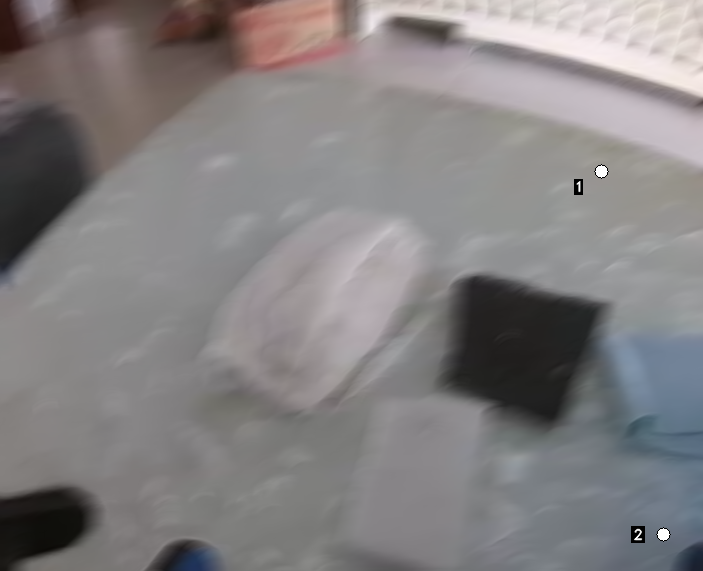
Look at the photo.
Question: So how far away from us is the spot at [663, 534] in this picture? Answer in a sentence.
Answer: Judging by eye, the spot at [663, 534] is 22.9 cm from the camera.

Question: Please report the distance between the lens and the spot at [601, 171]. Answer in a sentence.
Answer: The camera sees the spot at [601, 171] at a depth of 43.0 cm.

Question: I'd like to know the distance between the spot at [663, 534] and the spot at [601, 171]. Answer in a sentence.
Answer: The straight-line distance between the spot at [663, 534] and the spot at [601, 171] is 30.2 cm.

